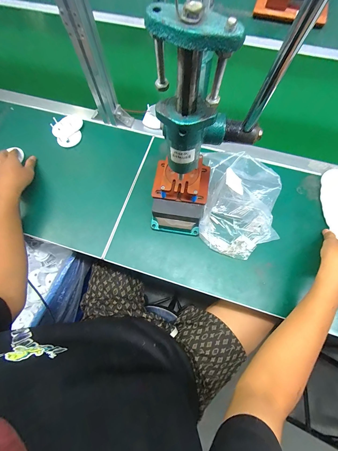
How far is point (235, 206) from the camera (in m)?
0.397
